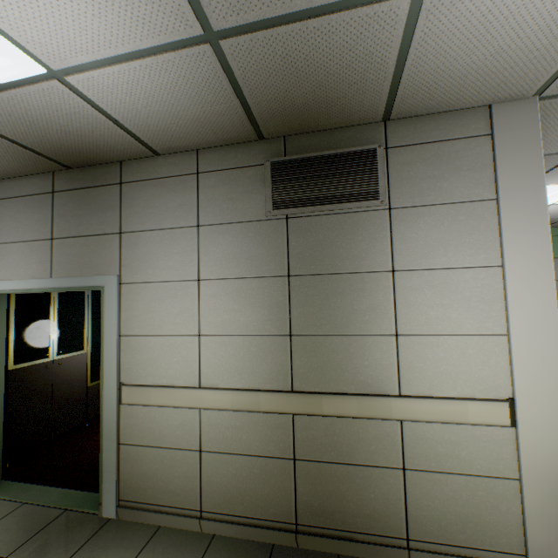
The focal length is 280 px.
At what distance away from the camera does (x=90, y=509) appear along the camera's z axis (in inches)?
102

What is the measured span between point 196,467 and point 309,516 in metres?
0.99

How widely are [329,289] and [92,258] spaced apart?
90.6 inches

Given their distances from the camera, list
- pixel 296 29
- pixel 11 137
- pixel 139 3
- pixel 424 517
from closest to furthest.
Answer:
pixel 139 3
pixel 296 29
pixel 424 517
pixel 11 137

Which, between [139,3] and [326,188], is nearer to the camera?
[139,3]

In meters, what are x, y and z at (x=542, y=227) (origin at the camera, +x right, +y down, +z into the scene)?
(1.82, -0.35, 1.93)

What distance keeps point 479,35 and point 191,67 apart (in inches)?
62.4

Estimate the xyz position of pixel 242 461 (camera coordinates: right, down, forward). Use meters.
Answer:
(-0.30, 1.51, 2.31)

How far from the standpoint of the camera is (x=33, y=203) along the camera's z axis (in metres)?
2.93

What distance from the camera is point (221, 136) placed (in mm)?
2334

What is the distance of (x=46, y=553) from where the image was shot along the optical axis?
2.17m

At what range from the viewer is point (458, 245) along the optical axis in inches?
81.1

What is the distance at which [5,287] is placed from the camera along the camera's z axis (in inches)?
115

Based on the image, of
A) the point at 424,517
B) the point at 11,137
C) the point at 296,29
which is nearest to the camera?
the point at 296,29

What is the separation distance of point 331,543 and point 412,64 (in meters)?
3.33

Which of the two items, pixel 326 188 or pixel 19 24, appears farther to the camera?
pixel 326 188

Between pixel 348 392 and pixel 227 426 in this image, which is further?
pixel 227 426

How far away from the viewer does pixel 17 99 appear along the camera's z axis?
72.7 inches

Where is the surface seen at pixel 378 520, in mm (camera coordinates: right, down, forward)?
(741, 1789, 2070)

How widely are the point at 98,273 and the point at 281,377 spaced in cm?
202

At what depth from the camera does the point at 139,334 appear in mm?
2580

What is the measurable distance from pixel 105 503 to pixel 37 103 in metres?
3.29

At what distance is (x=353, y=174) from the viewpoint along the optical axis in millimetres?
2225
